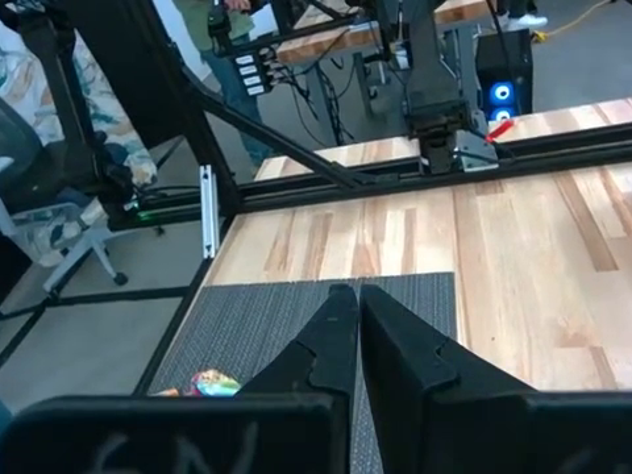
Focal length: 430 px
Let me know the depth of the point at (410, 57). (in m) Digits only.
0.6
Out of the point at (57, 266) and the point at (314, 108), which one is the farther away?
point at (57, 266)
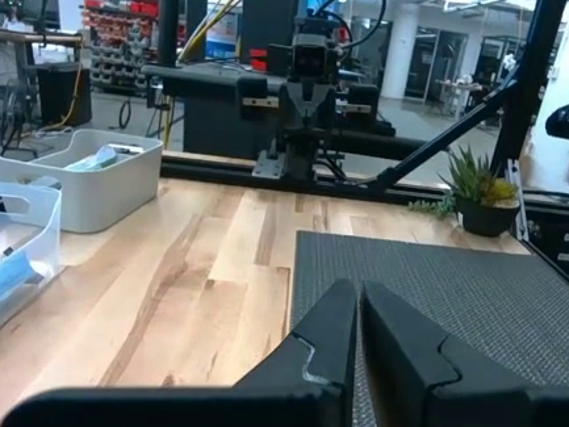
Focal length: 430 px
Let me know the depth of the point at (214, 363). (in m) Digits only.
0.3
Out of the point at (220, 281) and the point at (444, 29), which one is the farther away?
point at (444, 29)
